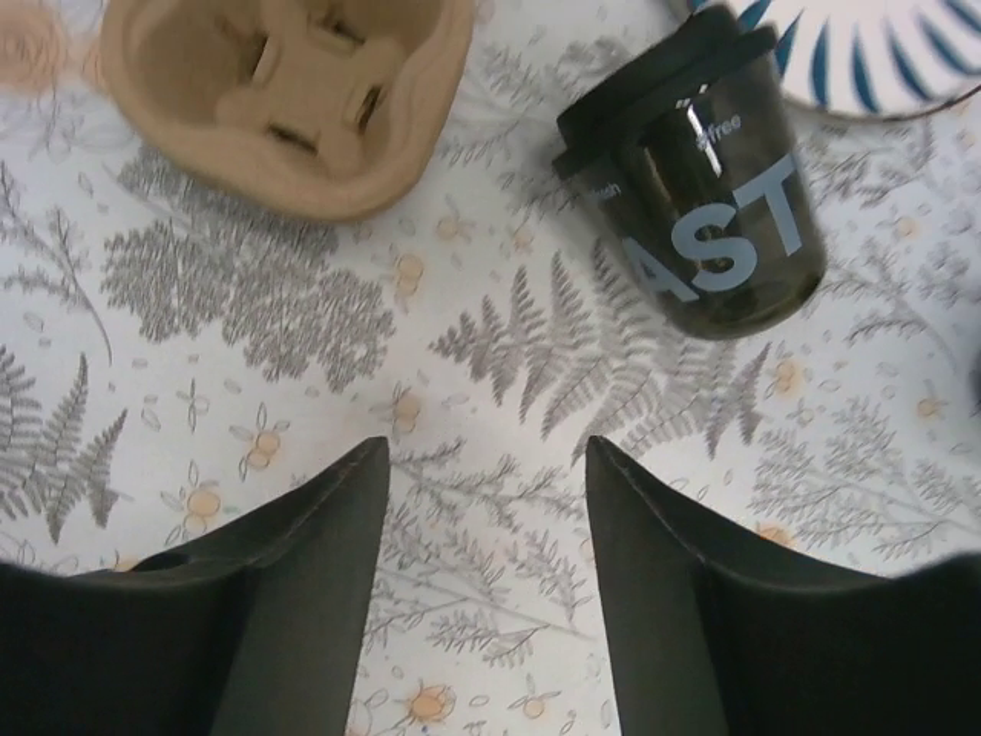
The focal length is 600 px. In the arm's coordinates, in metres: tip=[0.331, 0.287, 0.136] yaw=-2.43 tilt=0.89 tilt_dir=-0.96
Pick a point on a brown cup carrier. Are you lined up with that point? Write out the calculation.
Brown cup carrier: at (308, 106)
Going straight down, the gripper lands at: (456, 420)
Offset right in the picture ≈ -0.059 m
Offset up in the picture ≈ 0.123 m
Picture right, in the arm's axes = (cos(yaw), sin(yaw)) = (cos(-2.43), sin(-2.43)) = (-0.757, -0.653)
Picture up, in the arm's axes = (-sin(yaw), cos(yaw)) = (0.653, -0.757)
Move = offset right · picture right + offset up · picture up = -0.059 · (-0.757, -0.653) + 0.123 · (0.653, -0.757) = (0.125, -0.055) m
Target = tip + move = (0.331, 0.287) + (0.125, -0.055) = (0.456, 0.232) m
Length of the move = √(0.125² + (-0.055)²) = 0.137 m
Lined up (within 0.02 m)? 0.137 ≥ 0.02, so no
